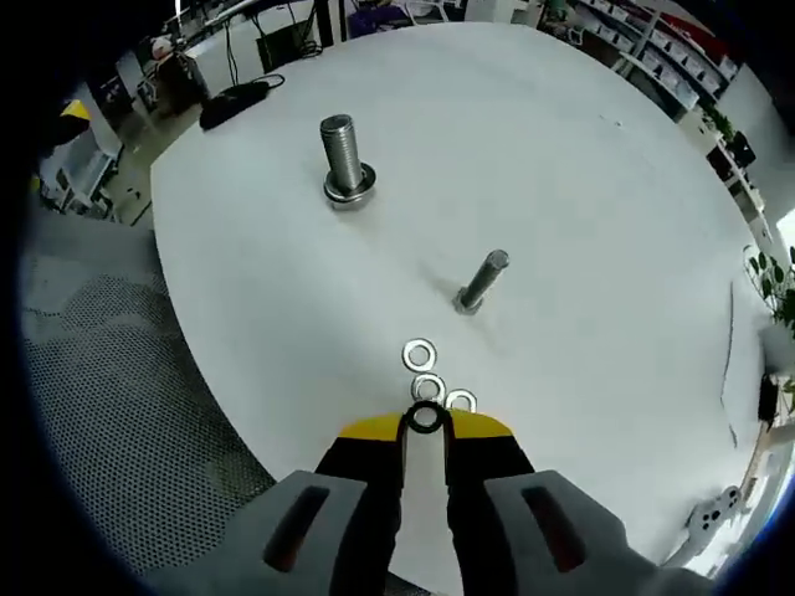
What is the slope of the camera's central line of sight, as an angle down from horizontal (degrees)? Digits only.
73
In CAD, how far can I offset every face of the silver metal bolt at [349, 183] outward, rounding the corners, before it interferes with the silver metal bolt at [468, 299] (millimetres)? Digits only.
81
